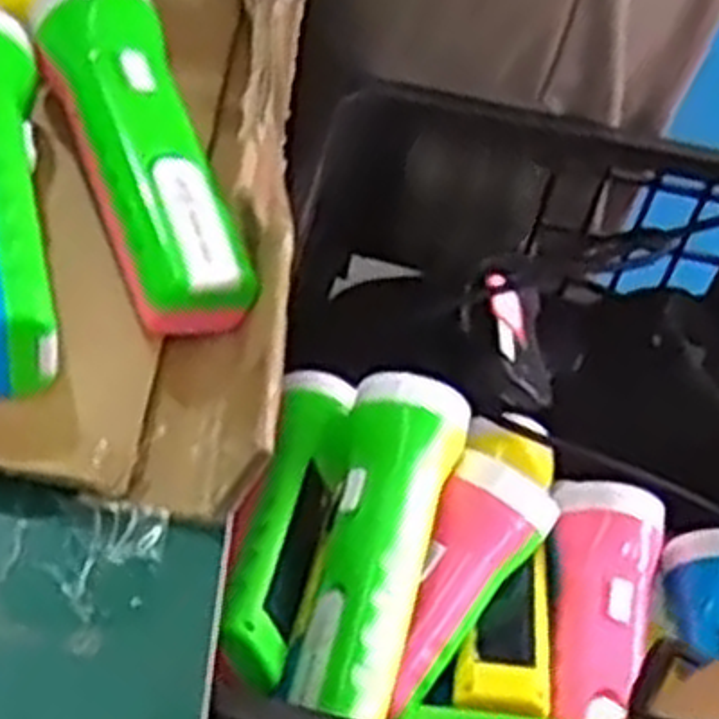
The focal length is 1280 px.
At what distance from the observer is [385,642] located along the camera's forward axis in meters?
0.521

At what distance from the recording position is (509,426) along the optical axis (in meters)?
0.653

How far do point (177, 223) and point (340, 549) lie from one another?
0.172 meters

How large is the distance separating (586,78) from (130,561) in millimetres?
430

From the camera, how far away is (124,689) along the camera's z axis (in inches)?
15.25

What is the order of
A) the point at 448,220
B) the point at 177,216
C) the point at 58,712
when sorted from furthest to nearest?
the point at 448,220, the point at 177,216, the point at 58,712

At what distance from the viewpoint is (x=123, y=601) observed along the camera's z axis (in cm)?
40.7

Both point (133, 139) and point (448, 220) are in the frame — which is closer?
point (133, 139)

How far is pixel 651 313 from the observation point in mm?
755

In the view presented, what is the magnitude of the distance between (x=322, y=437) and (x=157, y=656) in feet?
0.684

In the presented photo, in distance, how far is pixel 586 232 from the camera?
0.784 meters

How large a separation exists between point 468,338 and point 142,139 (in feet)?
0.780

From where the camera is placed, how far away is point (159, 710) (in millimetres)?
385

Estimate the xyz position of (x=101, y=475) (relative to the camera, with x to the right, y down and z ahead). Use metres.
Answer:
(-0.087, 0.039, 0.426)

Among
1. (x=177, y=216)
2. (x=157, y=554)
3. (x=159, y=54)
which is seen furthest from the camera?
(x=159, y=54)

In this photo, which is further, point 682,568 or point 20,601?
point 682,568

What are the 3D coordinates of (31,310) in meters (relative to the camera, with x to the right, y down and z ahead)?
(-0.107, -0.016, 0.410)

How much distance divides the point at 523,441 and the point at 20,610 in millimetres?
313

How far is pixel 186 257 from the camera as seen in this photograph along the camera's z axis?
1.483ft

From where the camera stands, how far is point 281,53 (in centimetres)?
55.1

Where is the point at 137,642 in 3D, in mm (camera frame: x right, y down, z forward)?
(-71, 90, 399)

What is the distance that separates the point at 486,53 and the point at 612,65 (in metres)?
0.069

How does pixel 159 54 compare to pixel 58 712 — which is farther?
pixel 159 54
